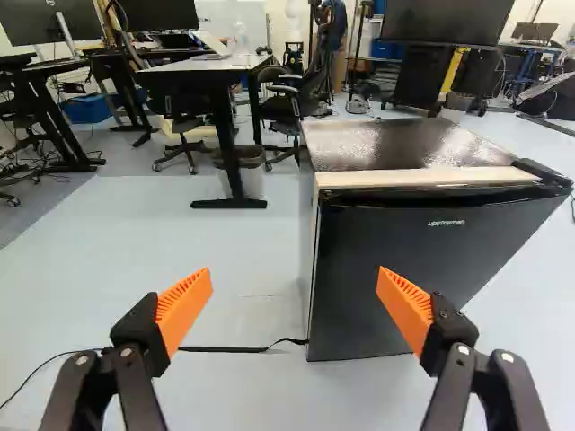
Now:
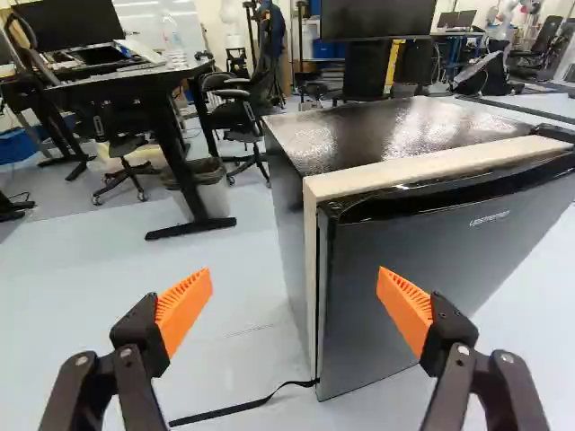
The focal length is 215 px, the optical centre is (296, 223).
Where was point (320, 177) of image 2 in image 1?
[327, 174]
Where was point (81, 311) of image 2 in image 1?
[135, 253]
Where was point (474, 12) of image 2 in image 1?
[556, 25]
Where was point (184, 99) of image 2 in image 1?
[240, 86]
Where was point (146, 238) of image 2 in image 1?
[191, 206]
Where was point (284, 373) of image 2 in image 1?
[284, 332]
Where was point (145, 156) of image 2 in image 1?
[201, 135]
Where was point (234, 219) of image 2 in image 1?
[265, 202]
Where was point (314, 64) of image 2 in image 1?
[370, 62]
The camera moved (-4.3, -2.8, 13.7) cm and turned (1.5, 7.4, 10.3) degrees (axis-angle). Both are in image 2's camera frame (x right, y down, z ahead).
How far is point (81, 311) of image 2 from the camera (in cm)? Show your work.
Match in image 1: (135, 253)
Lens distortion: too large to triangulate
Depth ≈ 98.9 cm
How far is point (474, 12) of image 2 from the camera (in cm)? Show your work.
Match in image 1: (556, 25)
Lens distortion: too large to triangulate
Depth ≈ 470.6 cm
